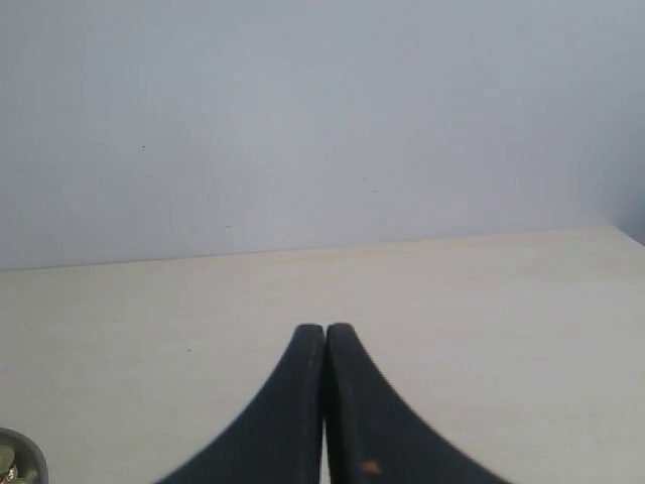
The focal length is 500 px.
For this image, is the camera closer to the spot at (x=463, y=84) or not, when compared with the spot at (x=75, y=221)?
yes
If I drew a straight line from the spot at (x=417, y=127) to the spot at (x=332, y=267), how long would it be?
20.4 cm
If you stretched a string from the spot at (x=463, y=84) straight to the spot at (x=75, y=221), how long would it be?
52.7 cm
How much farther off is the spot at (x=17, y=231) than the spot at (x=640, y=405)?
29.3 cm
Estimate the camera's range to the spot at (x=332, y=267).
63.5 cm
The spot at (x=417, y=127) is how far from the camera?
60.6 cm
Estimate the camera's range to the spot at (x=320, y=232).
67.5 cm
Calculate the distance from the spot at (x=640, y=405) to the spot at (x=17, y=231).
72.8 cm
